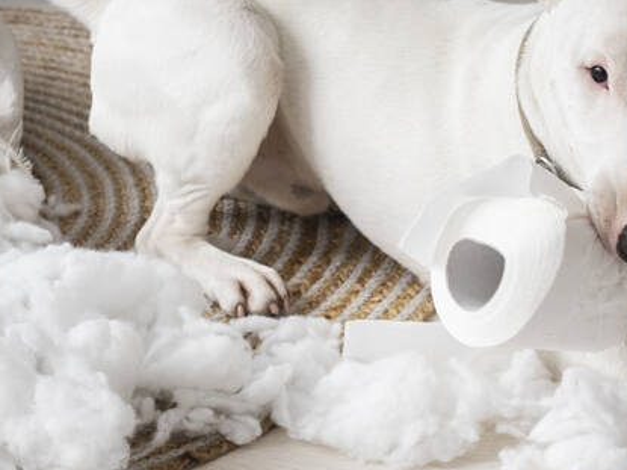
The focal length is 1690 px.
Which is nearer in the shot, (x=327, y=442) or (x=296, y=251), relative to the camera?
(x=327, y=442)

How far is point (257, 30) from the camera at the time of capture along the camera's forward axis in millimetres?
1877

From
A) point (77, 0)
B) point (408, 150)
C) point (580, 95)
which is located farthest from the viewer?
point (77, 0)

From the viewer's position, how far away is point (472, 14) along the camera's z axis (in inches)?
72.0

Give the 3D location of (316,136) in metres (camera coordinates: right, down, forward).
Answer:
(0.00, -0.11, 1.89)

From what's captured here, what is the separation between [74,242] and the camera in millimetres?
2066

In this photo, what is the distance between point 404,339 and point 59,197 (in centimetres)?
66

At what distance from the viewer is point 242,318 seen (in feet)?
6.10

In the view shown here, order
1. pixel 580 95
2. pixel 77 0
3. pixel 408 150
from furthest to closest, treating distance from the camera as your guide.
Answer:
1. pixel 77 0
2. pixel 408 150
3. pixel 580 95

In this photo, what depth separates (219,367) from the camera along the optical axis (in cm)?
167

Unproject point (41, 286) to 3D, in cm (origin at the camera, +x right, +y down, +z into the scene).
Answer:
(-26, 5, 169)

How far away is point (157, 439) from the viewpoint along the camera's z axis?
1.64 meters

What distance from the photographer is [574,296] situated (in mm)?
1440

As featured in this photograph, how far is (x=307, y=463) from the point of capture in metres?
1.63

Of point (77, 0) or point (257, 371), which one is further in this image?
point (77, 0)

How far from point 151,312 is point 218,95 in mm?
271

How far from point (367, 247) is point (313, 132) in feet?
0.72

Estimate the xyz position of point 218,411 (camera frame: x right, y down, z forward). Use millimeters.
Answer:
(-92, 173, 1686)

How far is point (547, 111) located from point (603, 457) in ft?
1.05

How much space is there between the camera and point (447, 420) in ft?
5.30

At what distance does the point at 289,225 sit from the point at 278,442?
50cm

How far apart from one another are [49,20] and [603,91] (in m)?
1.49
